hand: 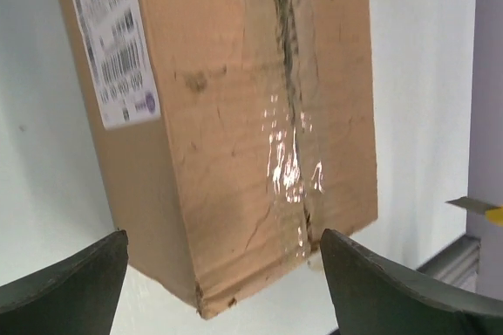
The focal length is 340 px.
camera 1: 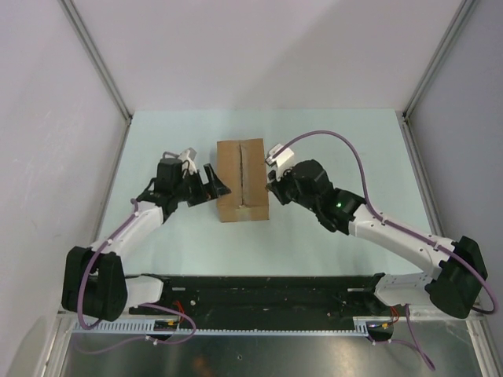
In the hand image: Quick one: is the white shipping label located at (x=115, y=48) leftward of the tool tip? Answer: Yes.
